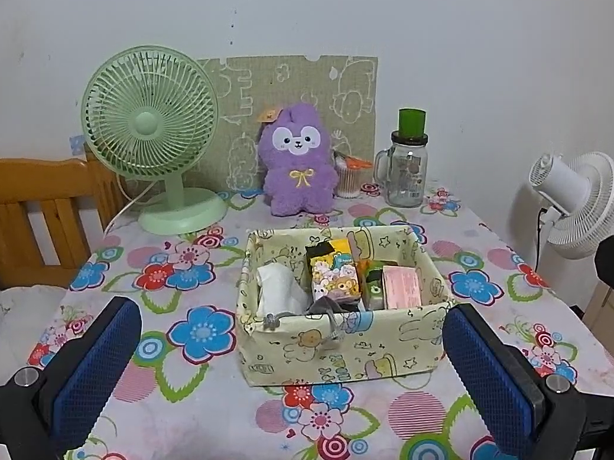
- When the green desk fan is spotted before the cartoon-print packet at 334,271 during a straight side-to-side glance across the photo, toward which side, right or left, is the glance moving?
- right
- Pulling the green lid toward the side edge of the photo it's closest to: left or right?
- right
- To guide a person at the camera from the green desk fan to the green lid, do I say go left or right?
- right
- Suppose scene points in front of the lens get negative z values. Which object's z is the maximum of the two, the green lid or the cartoon-print packet at 334,271?
- the cartoon-print packet
- From which side of the photo should a sideways-moving cover start so that the pink pack stays visible longer than the purple plush toy, right or left?
- left
- If the photo were cut vertically halfway between the pink pack and the purple plush toy, would the pink pack be on the right or left piece?
- right
